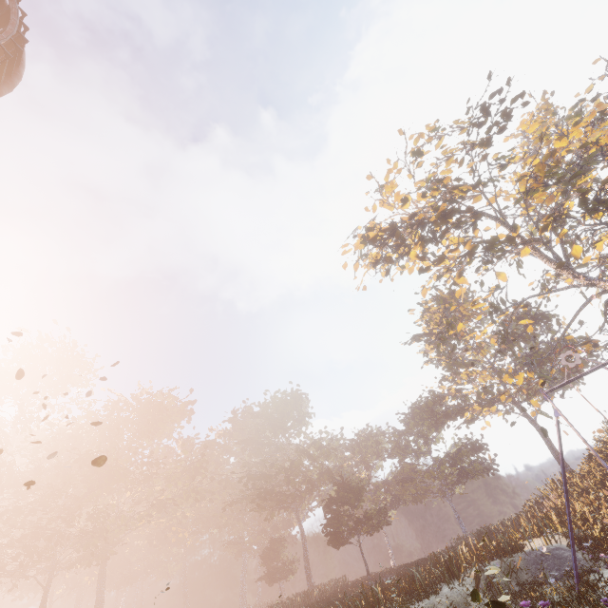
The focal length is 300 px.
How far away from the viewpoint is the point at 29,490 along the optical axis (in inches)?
1335

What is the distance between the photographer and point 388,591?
14.8m

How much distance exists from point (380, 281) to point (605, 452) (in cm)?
2073

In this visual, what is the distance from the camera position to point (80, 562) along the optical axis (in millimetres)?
37312

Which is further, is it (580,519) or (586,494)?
(586,494)

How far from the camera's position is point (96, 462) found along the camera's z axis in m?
7.94

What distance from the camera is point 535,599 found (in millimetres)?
11164

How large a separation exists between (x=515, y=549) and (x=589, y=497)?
31.9 feet

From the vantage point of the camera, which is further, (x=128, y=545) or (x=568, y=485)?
(x=128, y=545)

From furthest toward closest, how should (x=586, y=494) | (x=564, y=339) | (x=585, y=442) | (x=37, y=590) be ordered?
1. (x=37, y=590)
2. (x=564, y=339)
3. (x=586, y=494)
4. (x=585, y=442)

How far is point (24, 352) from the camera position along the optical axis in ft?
158

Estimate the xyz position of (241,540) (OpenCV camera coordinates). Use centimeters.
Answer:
(-1216, 4613, 5941)

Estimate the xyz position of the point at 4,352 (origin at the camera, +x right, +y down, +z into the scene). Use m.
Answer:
(-48.77, 7.96, 49.47)

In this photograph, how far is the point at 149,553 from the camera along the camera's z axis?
6219 centimetres

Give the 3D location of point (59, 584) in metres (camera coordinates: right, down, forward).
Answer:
(-44.84, 51.45, 55.72)

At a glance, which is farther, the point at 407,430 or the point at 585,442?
the point at 407,430

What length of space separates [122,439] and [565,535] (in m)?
55.3

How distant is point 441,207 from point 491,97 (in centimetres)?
804

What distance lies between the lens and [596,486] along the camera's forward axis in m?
21.6

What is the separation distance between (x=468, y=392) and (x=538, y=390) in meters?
10.7

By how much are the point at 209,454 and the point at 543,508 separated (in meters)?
59.3

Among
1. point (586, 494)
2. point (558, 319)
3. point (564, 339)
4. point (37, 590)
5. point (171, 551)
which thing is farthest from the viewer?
point (171, 551)

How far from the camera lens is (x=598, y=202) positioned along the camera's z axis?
18672 millimetres
